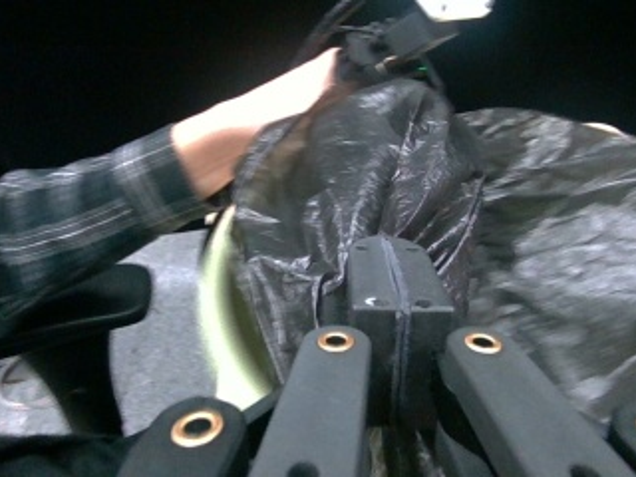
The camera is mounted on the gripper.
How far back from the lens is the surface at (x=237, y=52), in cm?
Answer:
Seen from the camera, the surface at (x=237, y=52) lies at a depth of 113.5 centimeters.
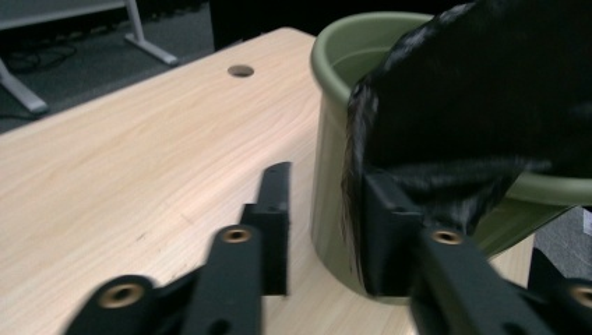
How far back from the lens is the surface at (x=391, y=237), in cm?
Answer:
Seen from the camera, the surface at (x=391, y=237) lies at a depth of 7.6 centimeters.
